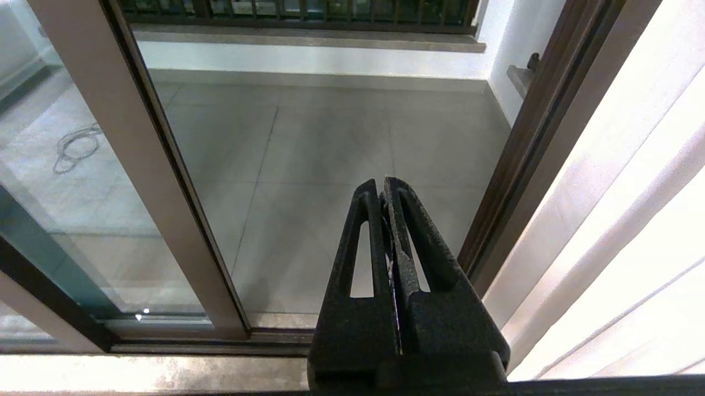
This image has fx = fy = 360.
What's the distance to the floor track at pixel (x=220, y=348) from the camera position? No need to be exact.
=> I'd estimate 47 inches.
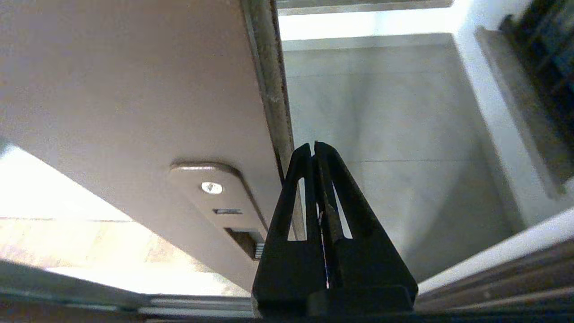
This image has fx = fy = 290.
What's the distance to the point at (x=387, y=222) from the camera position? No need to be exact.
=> I'd estimate 46 inches.
